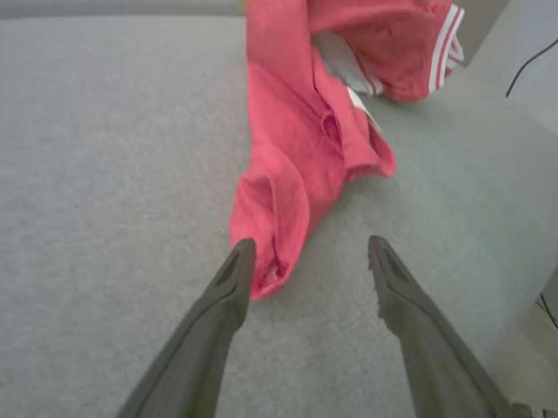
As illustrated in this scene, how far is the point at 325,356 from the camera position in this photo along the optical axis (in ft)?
0.48

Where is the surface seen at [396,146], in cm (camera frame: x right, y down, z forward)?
(12.0, -6.5, 28.1)

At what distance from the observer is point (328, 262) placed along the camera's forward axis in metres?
0.18

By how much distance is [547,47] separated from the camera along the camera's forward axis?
0.47 meters

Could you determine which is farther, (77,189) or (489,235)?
(489,235)

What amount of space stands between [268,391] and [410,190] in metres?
0.20

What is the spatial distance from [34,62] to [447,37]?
1.171 ft

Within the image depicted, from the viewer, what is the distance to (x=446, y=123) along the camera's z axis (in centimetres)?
34.6

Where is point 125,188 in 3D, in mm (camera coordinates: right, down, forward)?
(-90, -12, 179)

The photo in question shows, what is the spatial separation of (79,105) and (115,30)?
11.7cm

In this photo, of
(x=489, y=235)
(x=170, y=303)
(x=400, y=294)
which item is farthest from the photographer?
(x=489, y=235)

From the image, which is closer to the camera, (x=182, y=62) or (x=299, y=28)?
(x=299, y=28)

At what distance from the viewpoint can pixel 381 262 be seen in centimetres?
8.7

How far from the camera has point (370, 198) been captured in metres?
0.22

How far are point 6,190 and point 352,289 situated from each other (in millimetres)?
202

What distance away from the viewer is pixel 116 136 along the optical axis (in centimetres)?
20.5

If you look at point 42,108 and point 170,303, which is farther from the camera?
point 42,108

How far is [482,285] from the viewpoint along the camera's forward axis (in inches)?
7.95

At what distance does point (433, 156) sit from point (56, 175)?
0.32 m

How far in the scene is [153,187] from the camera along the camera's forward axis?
183mm

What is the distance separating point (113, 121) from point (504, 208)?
357mm

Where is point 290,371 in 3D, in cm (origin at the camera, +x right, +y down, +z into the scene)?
(0.6, 8.2, 13.8)

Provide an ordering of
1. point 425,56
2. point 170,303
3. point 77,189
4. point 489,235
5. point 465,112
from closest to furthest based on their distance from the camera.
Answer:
1. point 170,303
2. point 77,189
3. point 489,235
4. point 425,56
5. point 465,112
